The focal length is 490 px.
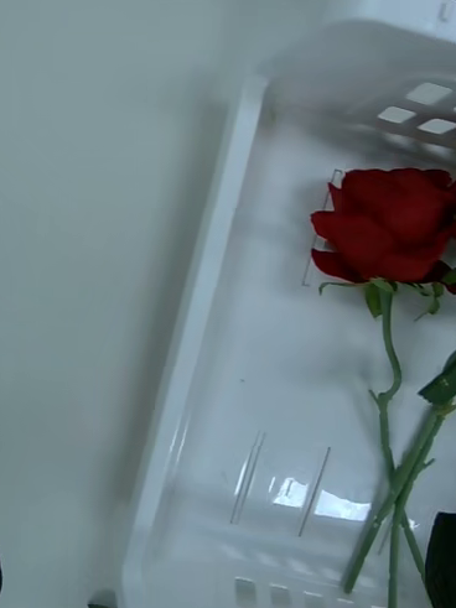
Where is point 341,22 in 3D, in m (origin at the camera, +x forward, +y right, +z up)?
(0.192, 0.045, 0.112)

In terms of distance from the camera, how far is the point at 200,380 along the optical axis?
1.055ft

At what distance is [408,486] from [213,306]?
0.598 ft

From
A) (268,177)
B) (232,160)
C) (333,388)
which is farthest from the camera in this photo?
(333,388)

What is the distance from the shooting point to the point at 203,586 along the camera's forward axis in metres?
0.332

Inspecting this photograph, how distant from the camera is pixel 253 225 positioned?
11.93 inches

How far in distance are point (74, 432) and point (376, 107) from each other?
28.2 cm

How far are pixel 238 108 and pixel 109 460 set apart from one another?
0.818 ft

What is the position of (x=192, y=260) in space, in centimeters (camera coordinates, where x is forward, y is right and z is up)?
(31.7, -2.3, 2.8)

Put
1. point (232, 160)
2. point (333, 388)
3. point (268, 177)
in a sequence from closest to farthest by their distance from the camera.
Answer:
point (232, 160)
point (268, 177)
point (333, 388)

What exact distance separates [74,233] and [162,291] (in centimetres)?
6.8

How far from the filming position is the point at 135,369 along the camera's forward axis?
331mm

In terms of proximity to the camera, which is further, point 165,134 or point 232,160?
point 165,134

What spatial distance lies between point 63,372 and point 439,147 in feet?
0.920

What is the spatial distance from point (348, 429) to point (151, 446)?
0.133 metres

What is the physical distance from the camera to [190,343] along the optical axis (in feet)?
0.942

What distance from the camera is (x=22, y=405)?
1.091 ft

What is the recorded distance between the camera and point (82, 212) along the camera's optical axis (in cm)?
30.6

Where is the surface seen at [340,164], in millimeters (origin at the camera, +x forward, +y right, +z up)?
(298, 68, 86)

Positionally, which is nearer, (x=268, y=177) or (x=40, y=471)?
(x=268, y=177)

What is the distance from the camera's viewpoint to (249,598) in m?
0.335

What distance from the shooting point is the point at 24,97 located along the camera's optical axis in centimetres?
28.9
